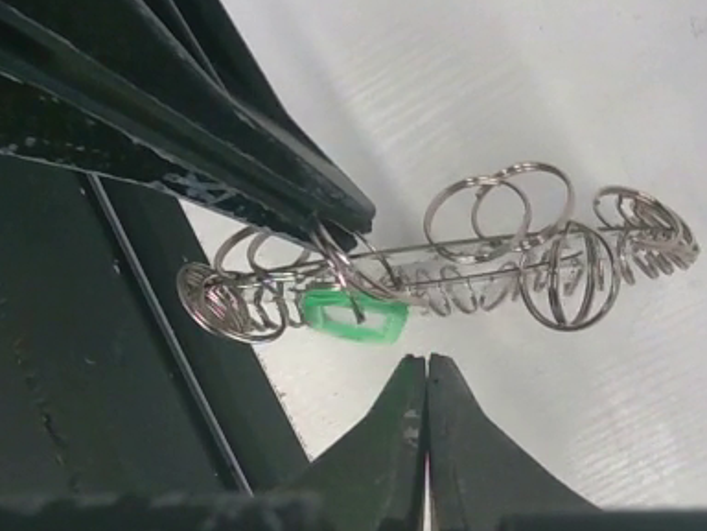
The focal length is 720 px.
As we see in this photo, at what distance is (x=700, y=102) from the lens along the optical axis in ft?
0.908

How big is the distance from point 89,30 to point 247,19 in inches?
9.28

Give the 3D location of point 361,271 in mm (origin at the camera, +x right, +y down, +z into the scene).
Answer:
(2, 1, 149)

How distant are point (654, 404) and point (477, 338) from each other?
7.4 cm

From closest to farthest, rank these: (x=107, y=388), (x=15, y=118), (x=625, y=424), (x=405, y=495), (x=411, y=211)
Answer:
(x=405, y=495) < (x=15, y=118) < (x=625, y=424) < (x=411, y=211) < (x=107, y=388)

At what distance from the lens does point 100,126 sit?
11.9 centimetres

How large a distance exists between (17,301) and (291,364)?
134 millimetres

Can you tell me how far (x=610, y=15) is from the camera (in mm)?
290

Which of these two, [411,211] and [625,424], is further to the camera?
[411,211]

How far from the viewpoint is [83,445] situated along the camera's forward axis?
0.329m

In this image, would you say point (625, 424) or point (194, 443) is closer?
point (625, 424)

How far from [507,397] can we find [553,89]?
0.421 feet

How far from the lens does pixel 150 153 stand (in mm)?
124

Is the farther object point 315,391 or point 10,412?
point 10,412

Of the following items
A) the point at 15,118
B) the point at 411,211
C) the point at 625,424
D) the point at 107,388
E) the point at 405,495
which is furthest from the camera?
the point at 107,388

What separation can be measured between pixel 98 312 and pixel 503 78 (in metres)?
0.206

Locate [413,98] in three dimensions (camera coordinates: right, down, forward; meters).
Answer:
(0.026, -0.071, 0.309)

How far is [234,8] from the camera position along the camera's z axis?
33.6 centimetres

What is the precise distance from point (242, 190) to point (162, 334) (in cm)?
21.3

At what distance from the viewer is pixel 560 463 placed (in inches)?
10.90

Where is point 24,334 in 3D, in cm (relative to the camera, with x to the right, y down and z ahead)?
(-14.8, 3.2, 34.2)

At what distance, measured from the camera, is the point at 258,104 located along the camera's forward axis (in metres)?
0.150

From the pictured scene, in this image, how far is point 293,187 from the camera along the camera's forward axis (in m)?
0.133
